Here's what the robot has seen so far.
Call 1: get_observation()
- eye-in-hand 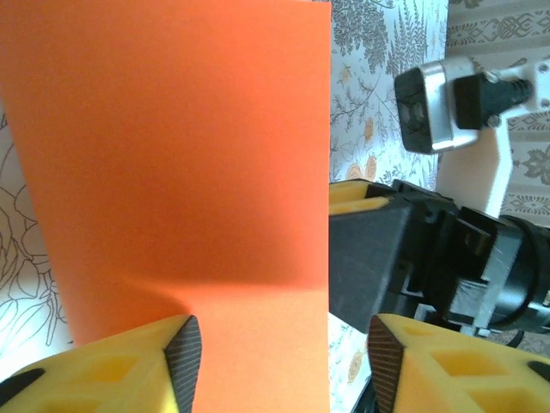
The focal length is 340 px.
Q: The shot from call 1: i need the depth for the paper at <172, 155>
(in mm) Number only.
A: 79
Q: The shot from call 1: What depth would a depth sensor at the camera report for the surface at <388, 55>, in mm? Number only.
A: 323
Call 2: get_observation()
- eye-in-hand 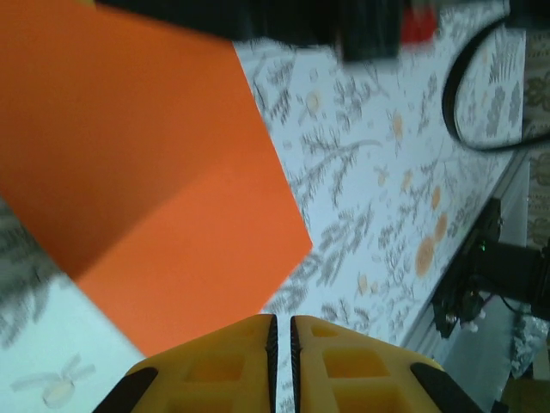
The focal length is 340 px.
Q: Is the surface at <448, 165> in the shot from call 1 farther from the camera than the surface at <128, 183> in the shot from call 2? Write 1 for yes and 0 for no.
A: 1
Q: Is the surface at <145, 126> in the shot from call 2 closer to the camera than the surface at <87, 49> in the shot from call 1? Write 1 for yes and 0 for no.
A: 0
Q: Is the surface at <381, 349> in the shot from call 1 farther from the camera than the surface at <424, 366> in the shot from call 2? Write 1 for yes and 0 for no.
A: 1
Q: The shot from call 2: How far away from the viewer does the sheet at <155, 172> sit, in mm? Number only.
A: 123
